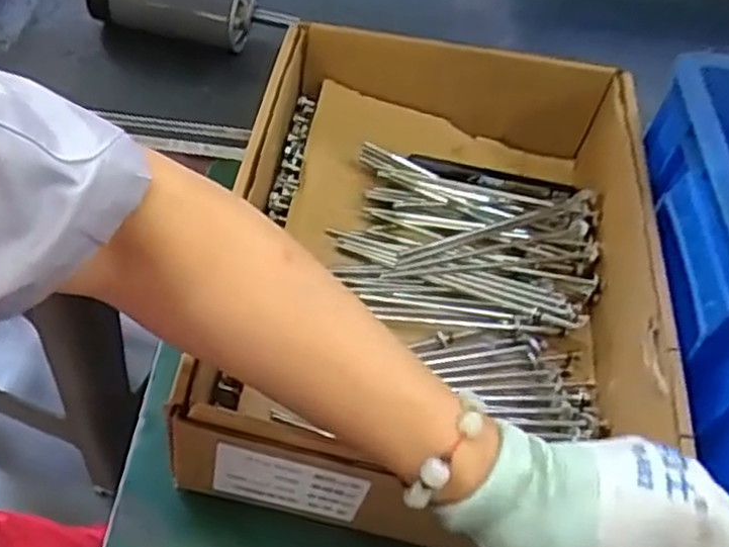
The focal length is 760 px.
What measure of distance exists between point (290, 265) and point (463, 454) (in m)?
0.105

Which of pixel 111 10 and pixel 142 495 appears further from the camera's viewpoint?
pixel 111 10

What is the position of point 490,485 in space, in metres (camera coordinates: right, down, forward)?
(0.049, 0.086, 0.324)

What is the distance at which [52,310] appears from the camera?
902 mm

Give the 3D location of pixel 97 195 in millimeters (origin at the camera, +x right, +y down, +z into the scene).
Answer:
(-106, -31, 288)

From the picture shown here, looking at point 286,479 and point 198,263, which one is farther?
point 286,479

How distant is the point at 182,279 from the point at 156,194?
0.038 meters

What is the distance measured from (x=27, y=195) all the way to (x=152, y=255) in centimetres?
6.5

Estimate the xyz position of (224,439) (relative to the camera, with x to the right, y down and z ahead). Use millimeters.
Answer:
(-72, 85, 382)

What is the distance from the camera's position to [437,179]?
1.937ft

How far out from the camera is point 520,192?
60.9 cm

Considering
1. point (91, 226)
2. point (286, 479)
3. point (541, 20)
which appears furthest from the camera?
point (541, 20)

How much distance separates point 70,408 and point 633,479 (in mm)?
872

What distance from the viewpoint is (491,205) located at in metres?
0.587

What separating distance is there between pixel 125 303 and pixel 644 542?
0.759ft

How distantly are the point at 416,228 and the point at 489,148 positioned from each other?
15.0cm

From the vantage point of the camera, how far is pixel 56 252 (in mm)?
280

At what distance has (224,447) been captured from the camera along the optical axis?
0.387 meters

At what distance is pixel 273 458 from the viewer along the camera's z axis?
38.9cm

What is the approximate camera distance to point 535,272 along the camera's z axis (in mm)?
559

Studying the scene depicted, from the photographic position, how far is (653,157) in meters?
0.579

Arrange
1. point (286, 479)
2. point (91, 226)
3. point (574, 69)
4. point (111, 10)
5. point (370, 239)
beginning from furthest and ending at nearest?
point (111, 10) → point (574, 69) → point (370, 239) → point (286, 479) → point (91, 226)

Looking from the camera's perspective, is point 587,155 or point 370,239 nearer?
point 370,239
